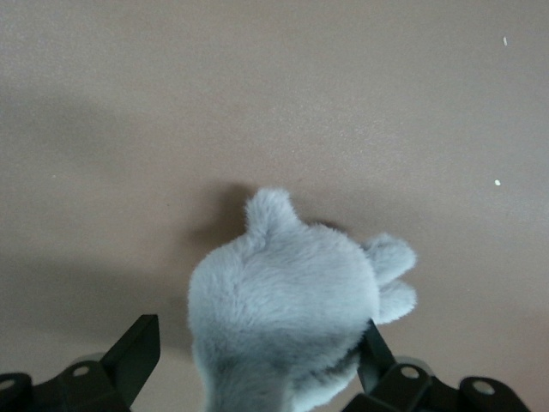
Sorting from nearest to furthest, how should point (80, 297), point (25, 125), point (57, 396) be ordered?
point (57, 396) < point (25, 125) < point (80, 297)

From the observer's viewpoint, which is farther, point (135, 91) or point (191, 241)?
point (191, 241)

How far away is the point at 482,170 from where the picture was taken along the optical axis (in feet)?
0.67

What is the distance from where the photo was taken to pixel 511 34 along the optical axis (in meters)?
0.19

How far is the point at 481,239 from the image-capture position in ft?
0.71

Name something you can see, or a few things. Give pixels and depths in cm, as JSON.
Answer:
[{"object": "grey plush", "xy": [287, 296], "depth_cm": 12.3}]

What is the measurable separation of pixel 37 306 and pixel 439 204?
22.1 centimetres

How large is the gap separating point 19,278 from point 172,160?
86 millimetres

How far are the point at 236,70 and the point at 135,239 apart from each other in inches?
3.63

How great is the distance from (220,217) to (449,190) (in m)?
0.14

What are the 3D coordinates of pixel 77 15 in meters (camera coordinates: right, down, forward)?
(-0.080, -0.078, 0.133)

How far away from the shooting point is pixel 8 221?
0.14 metres

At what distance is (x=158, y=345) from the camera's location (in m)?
0.15

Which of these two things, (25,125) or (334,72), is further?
(334,72)

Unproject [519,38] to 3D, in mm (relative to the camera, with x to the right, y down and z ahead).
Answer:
(140, -99, 190)

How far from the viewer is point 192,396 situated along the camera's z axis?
185 millimetres

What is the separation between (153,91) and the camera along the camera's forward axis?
14.6cm

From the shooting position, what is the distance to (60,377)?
102 millimetres
